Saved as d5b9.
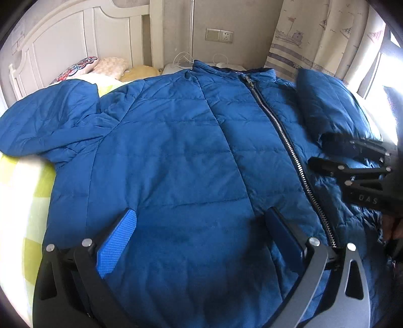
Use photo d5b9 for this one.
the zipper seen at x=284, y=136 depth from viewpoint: 170 millimetres
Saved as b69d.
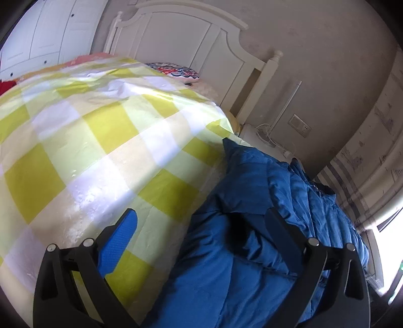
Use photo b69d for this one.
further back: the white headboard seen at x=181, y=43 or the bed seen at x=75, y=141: The white headboard
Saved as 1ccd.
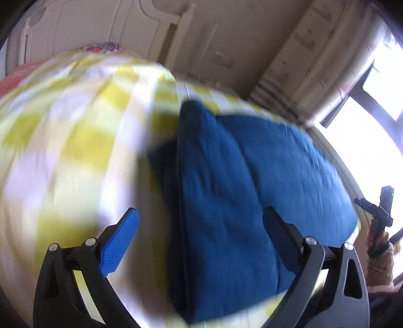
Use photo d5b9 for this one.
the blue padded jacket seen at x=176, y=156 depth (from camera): 141 millimetres
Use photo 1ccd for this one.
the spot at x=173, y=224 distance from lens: 151 millimetres
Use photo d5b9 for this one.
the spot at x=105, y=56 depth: 657 millimetres
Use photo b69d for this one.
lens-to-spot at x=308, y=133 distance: 892 millimetres
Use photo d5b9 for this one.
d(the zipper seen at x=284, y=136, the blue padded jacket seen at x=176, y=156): 131 millimetres
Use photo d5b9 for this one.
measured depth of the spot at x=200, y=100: 202 millimetres
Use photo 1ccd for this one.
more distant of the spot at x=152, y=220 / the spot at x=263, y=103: The spot at x=263, y=103
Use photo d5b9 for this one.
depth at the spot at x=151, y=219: 101 millimetres
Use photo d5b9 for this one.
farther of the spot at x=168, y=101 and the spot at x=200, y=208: The spot at x=168, y=101
